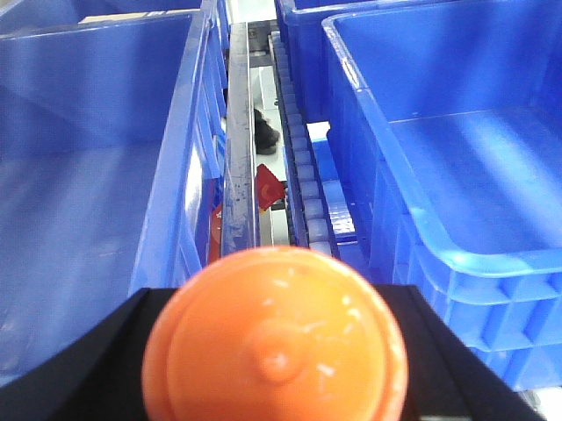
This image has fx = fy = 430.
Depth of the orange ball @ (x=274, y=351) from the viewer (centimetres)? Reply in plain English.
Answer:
The orange ball @ (x=274, y=351) lies at roughly 7.7 centimetres from the camera.
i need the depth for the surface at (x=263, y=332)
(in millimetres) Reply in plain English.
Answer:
The camera is separated from the surface at (x=263, y=332) by 79 millimetres.
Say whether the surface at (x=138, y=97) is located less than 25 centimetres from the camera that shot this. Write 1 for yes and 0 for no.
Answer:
0
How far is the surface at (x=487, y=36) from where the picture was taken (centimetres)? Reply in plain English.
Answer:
The distance from the camera to the surface at (x=487, y=36) is 57.1 centimetres.
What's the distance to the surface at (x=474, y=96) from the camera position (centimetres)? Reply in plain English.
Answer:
The range from the camera to the surface at (x=474, y=96) is 62.7 centimetres.
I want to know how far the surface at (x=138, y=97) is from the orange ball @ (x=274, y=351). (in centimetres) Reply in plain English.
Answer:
A straight line from the surface at (x=138, y=97) to the orange ball @ (x=274, y=351) would be 56.3 centimetres long.
